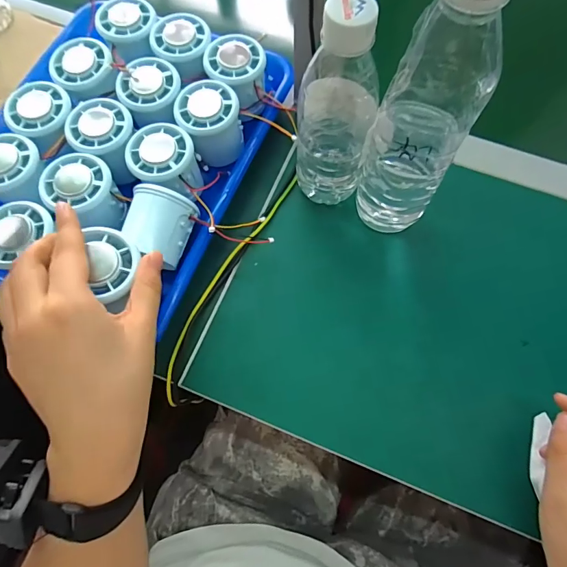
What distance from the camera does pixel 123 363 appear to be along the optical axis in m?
0.228

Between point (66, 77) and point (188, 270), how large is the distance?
215mm

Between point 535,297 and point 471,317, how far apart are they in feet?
0.217

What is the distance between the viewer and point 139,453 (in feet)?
0.782

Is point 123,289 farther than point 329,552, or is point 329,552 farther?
point 329,552

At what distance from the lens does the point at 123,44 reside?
38.8 centimetres

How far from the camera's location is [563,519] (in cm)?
25.5

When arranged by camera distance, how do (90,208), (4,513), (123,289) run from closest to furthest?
(4,513), (123,289), (90,208)

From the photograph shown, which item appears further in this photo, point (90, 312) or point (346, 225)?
point (346, 225)

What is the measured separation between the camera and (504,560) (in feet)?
1.386

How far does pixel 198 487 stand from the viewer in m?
0.455

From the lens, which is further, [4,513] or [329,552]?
[329,552]

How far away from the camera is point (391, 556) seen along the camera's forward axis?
1.401ft

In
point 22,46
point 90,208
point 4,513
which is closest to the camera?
point 4,513

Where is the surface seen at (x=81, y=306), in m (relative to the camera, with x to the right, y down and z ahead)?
(-0.109, 0.012, 0.221)

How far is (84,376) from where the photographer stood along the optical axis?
221 millimetres

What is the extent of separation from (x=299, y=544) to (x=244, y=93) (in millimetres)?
448

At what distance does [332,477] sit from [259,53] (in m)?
0.471

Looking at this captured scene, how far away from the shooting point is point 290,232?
38.1cm

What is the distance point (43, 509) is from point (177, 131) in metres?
0.288

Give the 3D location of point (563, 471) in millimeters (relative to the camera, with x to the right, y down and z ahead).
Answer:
(188, 126, 266)

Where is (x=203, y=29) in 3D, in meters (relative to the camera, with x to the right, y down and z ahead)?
(-0.076, -0.241, 0.386)

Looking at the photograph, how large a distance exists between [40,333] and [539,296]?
15.84 inches
